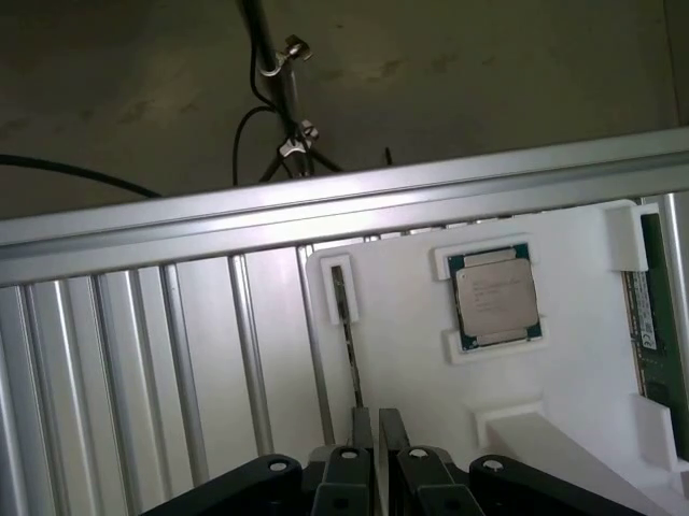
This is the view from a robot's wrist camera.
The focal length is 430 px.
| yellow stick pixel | Not in the image |
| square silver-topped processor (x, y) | (495, 297) |
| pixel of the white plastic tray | (410, 355) |
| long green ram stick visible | Yes |
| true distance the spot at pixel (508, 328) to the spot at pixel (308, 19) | 112.8 cm |
